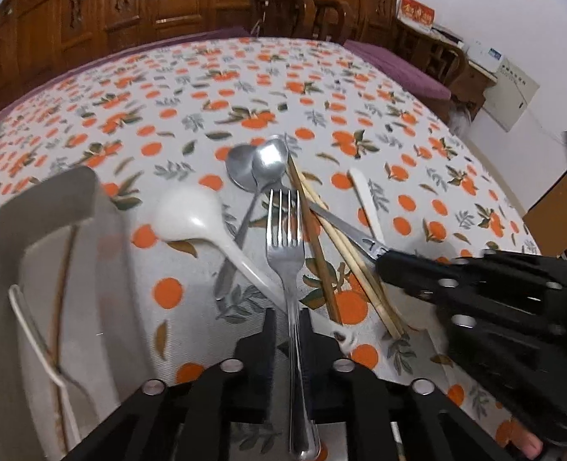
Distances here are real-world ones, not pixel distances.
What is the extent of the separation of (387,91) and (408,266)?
1.312 feet

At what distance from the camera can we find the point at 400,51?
106.6 cm

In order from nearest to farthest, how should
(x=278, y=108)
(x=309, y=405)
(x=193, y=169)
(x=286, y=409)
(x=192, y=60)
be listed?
(x=309, y=405) < (x=286, y=409) < (x=193, y=169) < (x=278, y=108) < (x=192, y=60)

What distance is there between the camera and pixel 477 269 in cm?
11.3

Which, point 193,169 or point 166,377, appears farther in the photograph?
point 193,169

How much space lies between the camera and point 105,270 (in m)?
0.110

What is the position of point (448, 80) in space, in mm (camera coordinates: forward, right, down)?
(875, 769, -734)

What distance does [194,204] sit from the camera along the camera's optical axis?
0.551ft

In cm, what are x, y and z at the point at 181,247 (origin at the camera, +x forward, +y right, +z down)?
(16.9, -7.1, 1.1)

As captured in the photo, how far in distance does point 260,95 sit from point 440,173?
248mm

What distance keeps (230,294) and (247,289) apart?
0.038 feet

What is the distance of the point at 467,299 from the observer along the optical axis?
0.292 feet

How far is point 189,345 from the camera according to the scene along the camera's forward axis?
0.134 m

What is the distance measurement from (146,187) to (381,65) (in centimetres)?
93.4

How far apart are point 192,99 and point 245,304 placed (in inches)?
10.45

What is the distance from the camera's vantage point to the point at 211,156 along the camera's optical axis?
223 millimetres

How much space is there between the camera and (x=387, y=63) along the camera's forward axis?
0.813 metres

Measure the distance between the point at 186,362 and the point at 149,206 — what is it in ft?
0.399

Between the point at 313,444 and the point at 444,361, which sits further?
the point at 444,361

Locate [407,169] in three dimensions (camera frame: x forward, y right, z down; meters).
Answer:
(0.260, 0.138, -0.071)

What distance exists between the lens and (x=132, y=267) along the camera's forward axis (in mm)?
155

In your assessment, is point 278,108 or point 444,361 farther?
point 278,108

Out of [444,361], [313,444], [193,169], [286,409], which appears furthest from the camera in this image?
[193,169]
